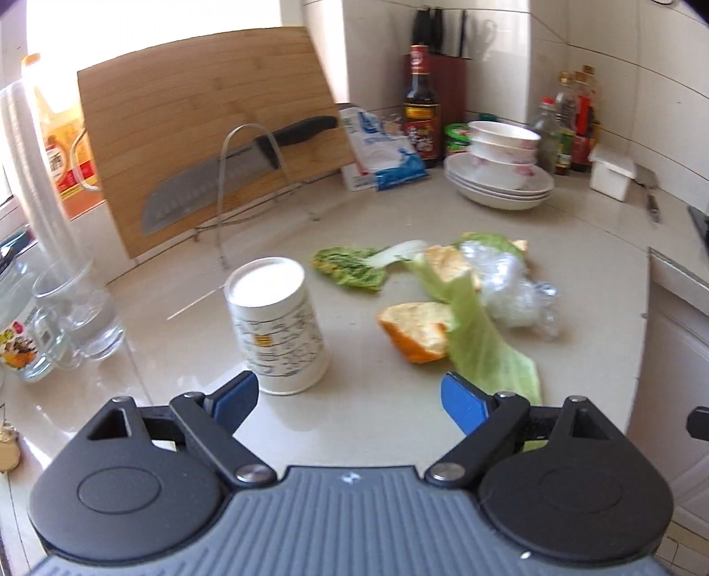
Between the spot at pixel [432, 119] and the spot at pixel [402, 425], which is nearer the lens?
Answer: spot at pixel [402, 425]
I'd like the distance from the camera to the spot at pixel [451, 201]. Use centimetres. Digits only.
Answer: 47.8
Guess how far the spot at pixel [600, 121] is from the lens. Use centimetres. Digits only.
Answer: 67.0
How far would I have to move to get from the spot at pixel [451, 201] to the spot at pixel [402, 425] in a straight line in centimetres? Digits only.
Answer: 37.2
Could you figure out which of the spot at pixel [112, 168] and the spot at pixel [208, 130] is farther away?
Answer: spot at pixel [208, 130]
Give the depth of the spot at pixel [558, 425] relative to the camera. Use centimetres. Digits only.
Answer: 7.2
